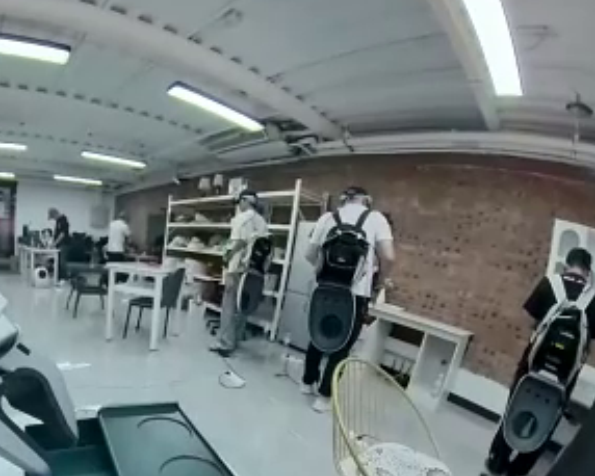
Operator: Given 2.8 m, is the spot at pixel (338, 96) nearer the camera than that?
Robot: no
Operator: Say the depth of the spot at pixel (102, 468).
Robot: approx. 0.29 m
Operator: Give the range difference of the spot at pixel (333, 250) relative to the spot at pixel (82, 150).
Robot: approx. -2.47 m
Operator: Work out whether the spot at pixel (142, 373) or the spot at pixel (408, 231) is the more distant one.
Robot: the spot at pixel (408, 231)
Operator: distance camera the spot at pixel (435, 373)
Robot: approx. 3.21 m
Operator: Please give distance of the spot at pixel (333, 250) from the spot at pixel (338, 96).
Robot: approx. 2.31 m
